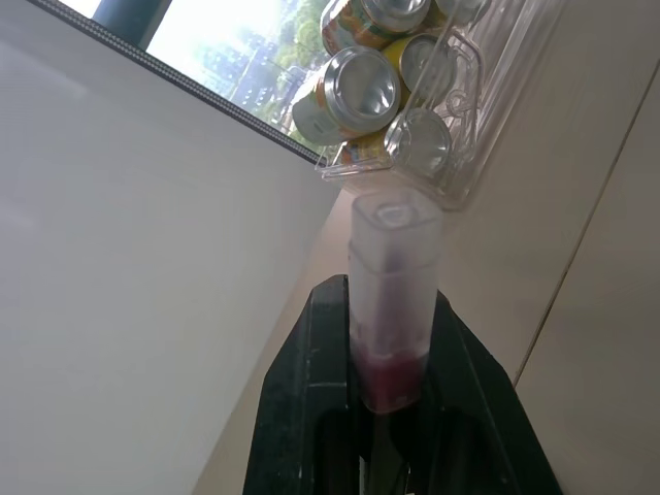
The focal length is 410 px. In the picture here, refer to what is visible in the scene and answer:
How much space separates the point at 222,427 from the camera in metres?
0.589

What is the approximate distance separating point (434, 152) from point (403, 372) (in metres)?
0.265

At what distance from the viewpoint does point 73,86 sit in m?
0.509

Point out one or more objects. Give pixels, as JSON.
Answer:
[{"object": "frosted white cap", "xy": [395, 233]}]

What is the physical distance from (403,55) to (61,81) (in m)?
0.461

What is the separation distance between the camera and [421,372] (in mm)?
63

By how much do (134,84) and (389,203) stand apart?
0.575 meters

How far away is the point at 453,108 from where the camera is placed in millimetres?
267

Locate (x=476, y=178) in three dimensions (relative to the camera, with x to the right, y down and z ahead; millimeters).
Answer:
(107, -51, 299)

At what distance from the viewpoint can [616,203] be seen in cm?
19.6

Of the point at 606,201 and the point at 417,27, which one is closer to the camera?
the point at 606,201

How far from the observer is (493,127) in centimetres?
28.3

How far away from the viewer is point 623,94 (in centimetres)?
22.1

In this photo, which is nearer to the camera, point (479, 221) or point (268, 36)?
point (479, 221)

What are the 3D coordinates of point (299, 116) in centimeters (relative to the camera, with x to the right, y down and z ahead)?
(-2.7, -11.3, 34.7)

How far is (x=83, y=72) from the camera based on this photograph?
0.510 metres

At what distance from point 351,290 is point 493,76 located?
0.883 feet

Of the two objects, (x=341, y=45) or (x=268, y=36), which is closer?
(x=341, y=45)
